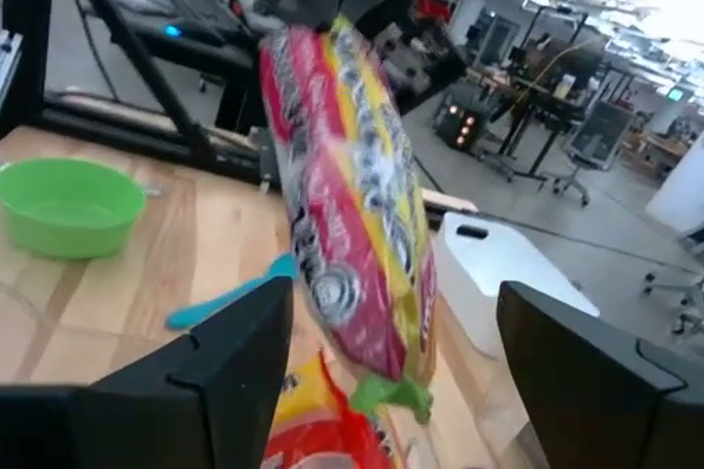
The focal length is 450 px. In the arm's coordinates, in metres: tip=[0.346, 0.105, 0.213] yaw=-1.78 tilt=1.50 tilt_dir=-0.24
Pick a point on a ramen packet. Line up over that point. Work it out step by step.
Ramen packet: at (360, 231)
Spot straight below the gripper: (384, 329)
Offset right in the picture ≈ -0.012 m
Offset up in the picture ≈ 0.019 m
Picture right, in the arm's axes = (cos(yaw), sin(yaw)) = (cos(-1.78), sin(-1.78)) = (-0.208, -0.978)
Picture up, in the arm's axes = (-sin(yaw), cos(yaw)) = (0.978, -0.208)
Move = offset right × picture right + offset up × picture up = -0.012 × (-0.208, -0.978) + 0.019 × (0.978, -0.208) = (0.021, 0.008) m
New position = tip + move = (0.346, 0.105) + (0.021, 0.008) = (0.367, 0.113) m
Distance to move = √(0.021² + 0.008²) = 0.022 m
Already lined up (within 0.02 m)? 0.022 ≥ 0.02, so no
